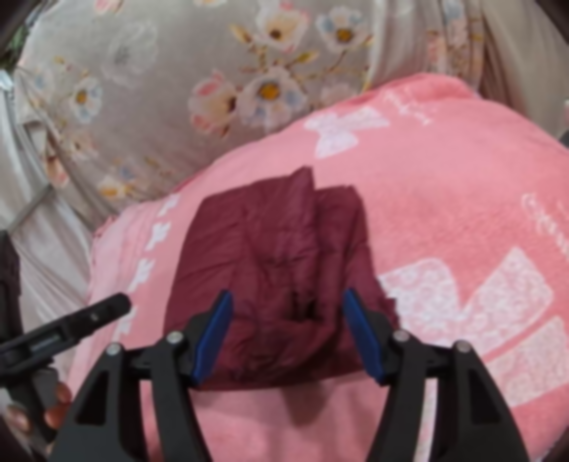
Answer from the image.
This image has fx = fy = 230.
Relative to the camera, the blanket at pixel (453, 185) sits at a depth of 272 mm.
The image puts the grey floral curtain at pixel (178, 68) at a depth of 457 mm.
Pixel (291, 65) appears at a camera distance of 537 mm.
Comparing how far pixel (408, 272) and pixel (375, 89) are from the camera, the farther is pixel (375, 89).
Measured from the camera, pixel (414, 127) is 420 mm away.
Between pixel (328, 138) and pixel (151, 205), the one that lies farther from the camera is pixel (151, 205).
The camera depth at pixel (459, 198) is 252 mm.
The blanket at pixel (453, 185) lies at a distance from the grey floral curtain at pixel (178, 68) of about 701 mm.
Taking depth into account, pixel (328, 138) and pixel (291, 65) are 268 mm apart.
